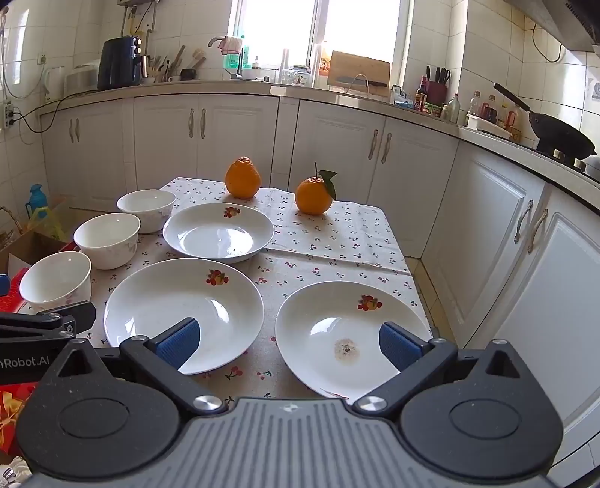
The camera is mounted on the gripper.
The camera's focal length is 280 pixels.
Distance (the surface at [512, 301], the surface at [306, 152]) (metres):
1.009
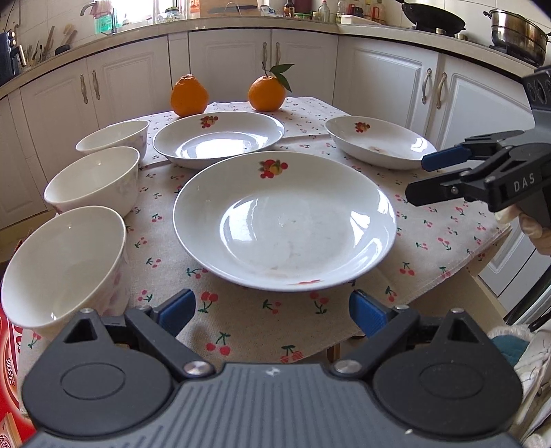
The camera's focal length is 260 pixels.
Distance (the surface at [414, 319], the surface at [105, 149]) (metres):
0.320
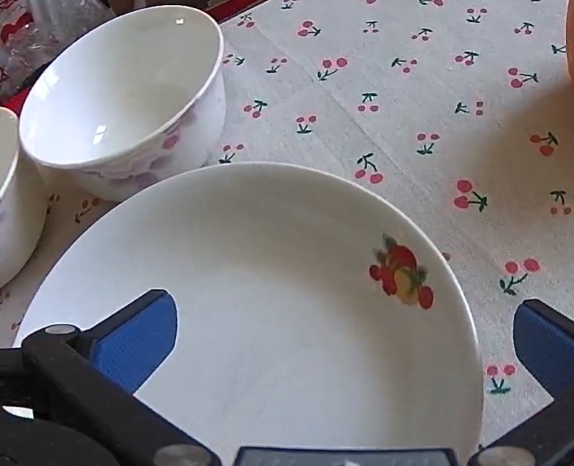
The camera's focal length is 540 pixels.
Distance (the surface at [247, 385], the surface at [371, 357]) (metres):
0.049
